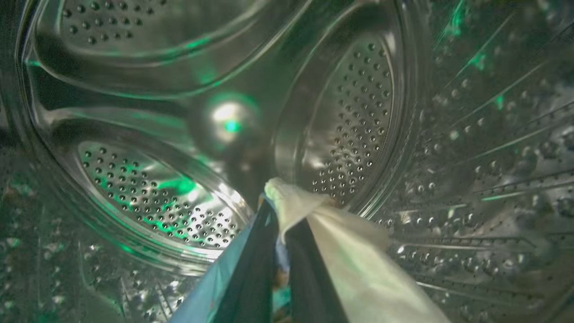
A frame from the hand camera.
From the camera, how far is the surface at (x=404, y=154)? Answer in mm. -> 289
How long would a straight line from the surface at (x=389, y=181) to the surface at (x=413, y=144) be? Answer in mm. -> 60
Work out how far the surface at (x=404, y=122) is from the camera's viewpoint. Answer in mm. -> 282
Quick one: depth of the surface at (x=398, y=105)? Answer in mm. -> 277
Along the viewing direction, how far away is the surface at (x=413, y=144)? Answer in mm. -> 279
Camera-to-surface at (x=389, y=181) range? Answer in mm. -> 307
How much distance separates the camera from the surface at (x=383, y=151)? Answer in mm. -> 302
How far is the surface at (x=404, y=122) from the surface at (x=404, y=154)? Answer in mm. -> 42
